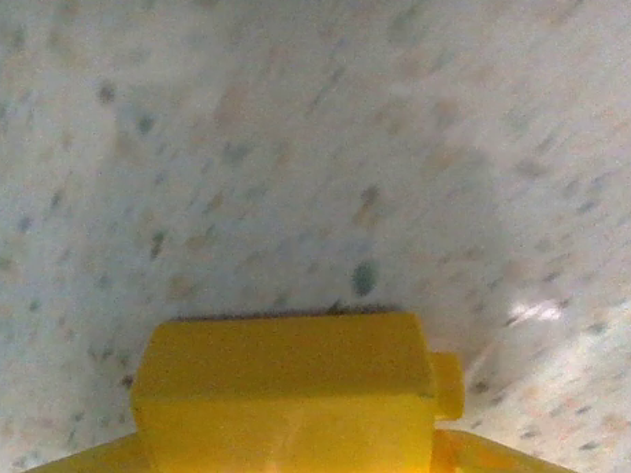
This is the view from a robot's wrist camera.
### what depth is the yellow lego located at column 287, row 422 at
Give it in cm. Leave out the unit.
6.8

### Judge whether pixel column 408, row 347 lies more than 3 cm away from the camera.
yes

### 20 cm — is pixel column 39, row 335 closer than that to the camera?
yes

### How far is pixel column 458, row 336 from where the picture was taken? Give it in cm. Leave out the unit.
8.2

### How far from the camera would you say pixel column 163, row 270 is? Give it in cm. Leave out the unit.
7.5

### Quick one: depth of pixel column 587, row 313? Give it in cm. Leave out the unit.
8.1

